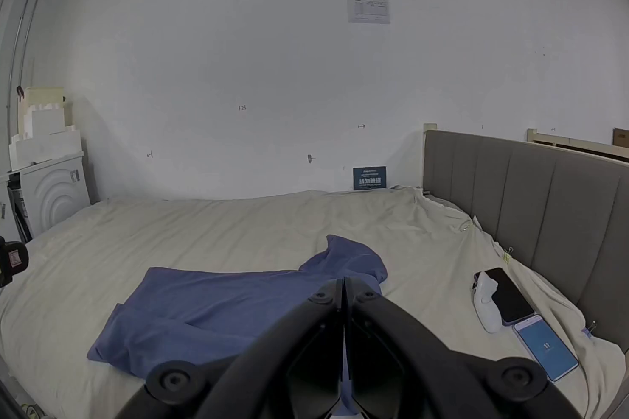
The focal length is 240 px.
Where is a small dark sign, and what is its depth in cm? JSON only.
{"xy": [366, 176], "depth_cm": 127.5}
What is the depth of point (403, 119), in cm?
122.9
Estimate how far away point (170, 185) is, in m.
1.17
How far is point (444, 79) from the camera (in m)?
1.20
